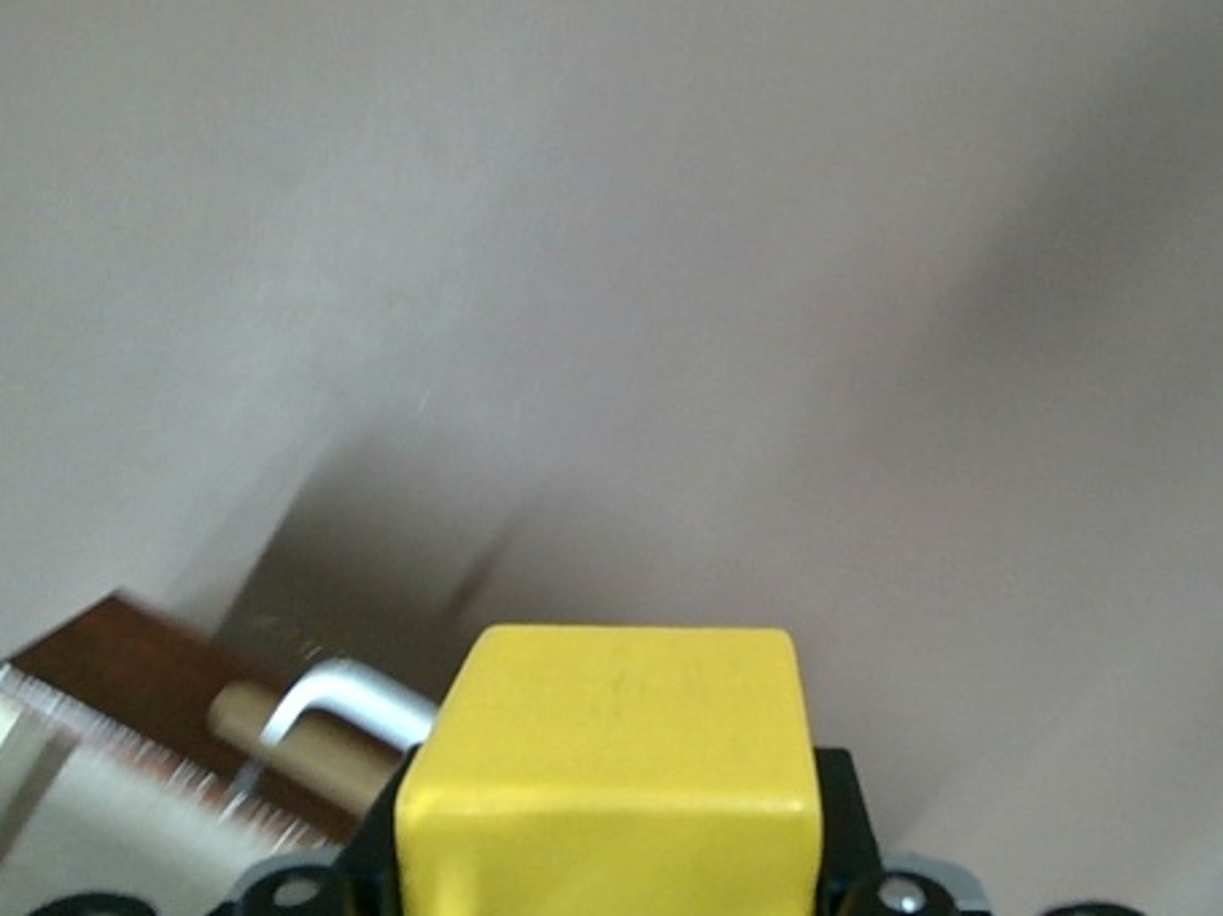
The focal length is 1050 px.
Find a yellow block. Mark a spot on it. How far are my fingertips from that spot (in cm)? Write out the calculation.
Where the fingertips would meet: pixel (635, 806), depth ≈ 16.4 cm
Yellow block: pixel (610, 825), depth ≈ 12.6 cm
Forward = object depth - fingertip depth = 12.6 - 16.4 = -3.8 cm
Right of the fingertips ≈ -0.1 cm
Down from the fingertips ≈ -1.2 cm
Straight-line distance = √(forward² + right² + down²) = √((-3.8)² + (-0.1)² + (-1.2)²) = 4.0 cm
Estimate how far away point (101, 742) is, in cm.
33.6
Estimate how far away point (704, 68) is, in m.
0.475
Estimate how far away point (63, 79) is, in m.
0.471
